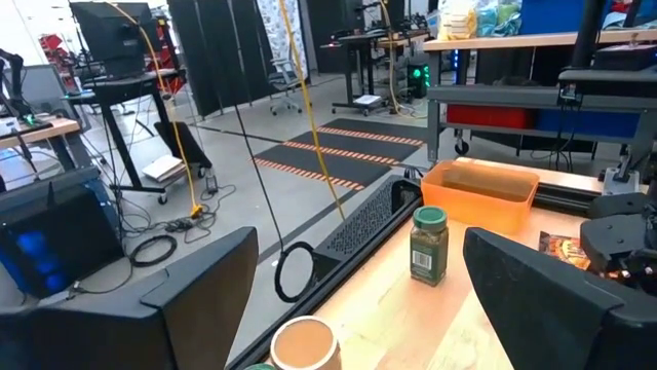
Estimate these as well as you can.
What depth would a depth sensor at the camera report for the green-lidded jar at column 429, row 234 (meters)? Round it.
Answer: The depth is 0.45 m.
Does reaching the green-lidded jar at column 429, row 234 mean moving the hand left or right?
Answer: right
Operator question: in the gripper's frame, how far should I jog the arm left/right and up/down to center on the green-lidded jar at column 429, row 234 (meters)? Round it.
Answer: It's 0.12 m to the right and 0.16 m down in the gripper's frame.
